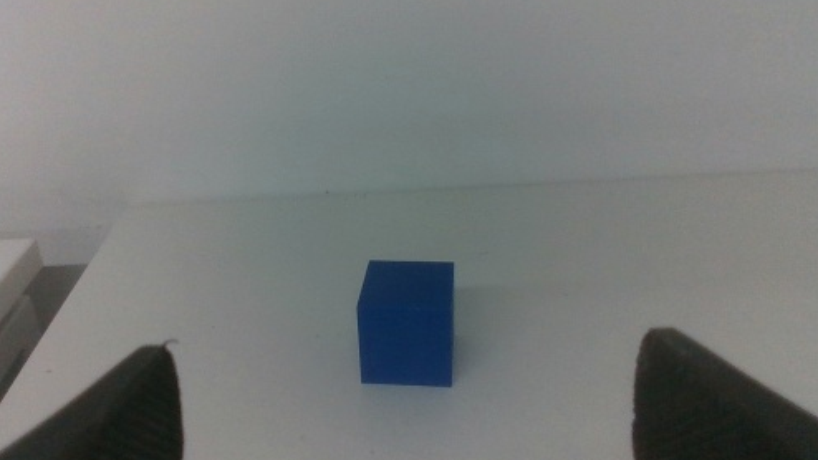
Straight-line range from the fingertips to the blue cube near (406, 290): 28.7 centimeters.
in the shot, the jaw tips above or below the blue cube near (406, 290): Below.
